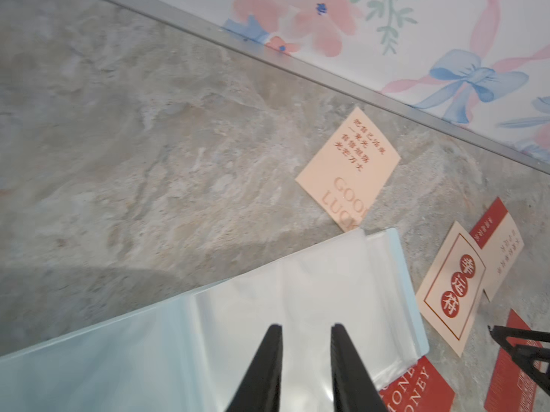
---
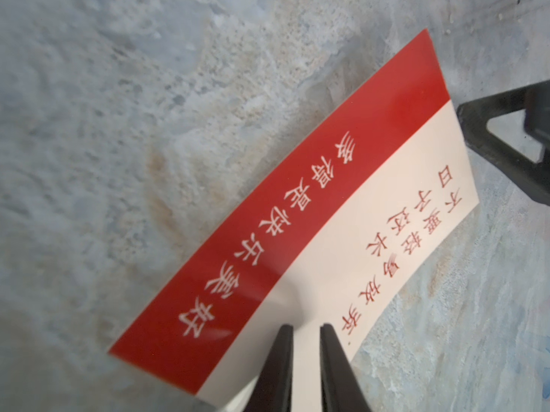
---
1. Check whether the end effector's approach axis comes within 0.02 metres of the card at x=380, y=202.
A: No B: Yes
A
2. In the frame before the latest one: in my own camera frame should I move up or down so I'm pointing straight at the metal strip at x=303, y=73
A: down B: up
B
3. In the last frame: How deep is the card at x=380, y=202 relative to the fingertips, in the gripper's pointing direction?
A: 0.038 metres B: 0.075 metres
A
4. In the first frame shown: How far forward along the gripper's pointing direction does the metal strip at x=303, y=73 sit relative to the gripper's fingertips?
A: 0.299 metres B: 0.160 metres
A
